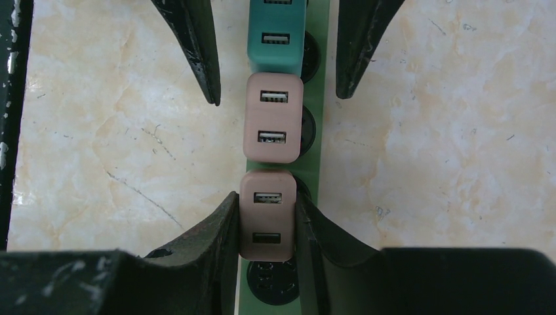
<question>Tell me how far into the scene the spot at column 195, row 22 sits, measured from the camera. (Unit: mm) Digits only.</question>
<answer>93</answer>
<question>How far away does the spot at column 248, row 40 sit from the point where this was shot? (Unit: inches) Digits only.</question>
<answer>5.0</answer>
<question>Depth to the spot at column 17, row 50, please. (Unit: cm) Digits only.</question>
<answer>19.2</answer>
